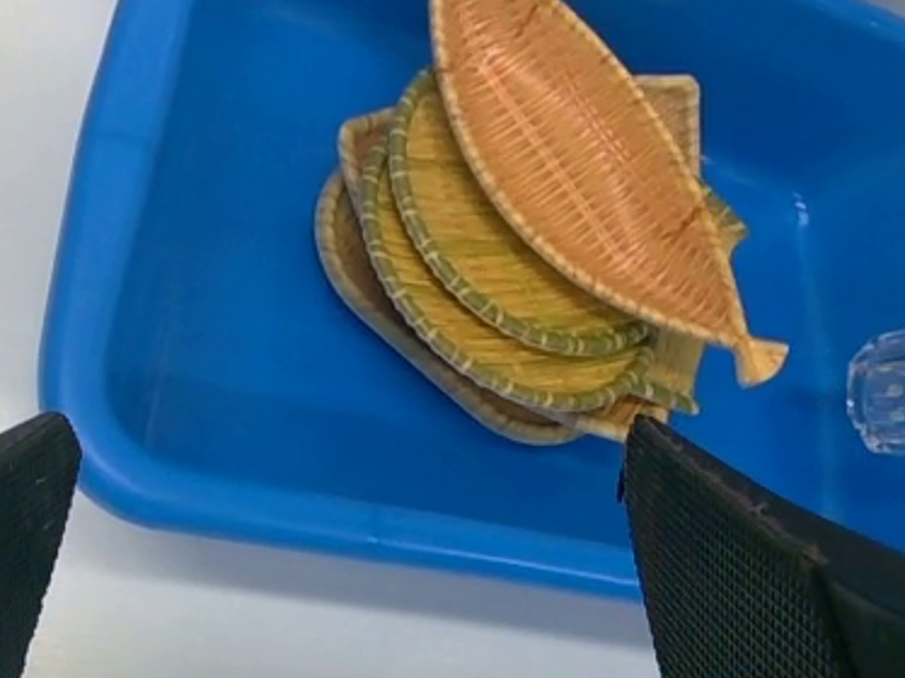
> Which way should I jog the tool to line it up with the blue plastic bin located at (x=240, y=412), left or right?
Left.
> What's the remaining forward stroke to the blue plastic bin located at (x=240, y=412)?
About 0.181m.
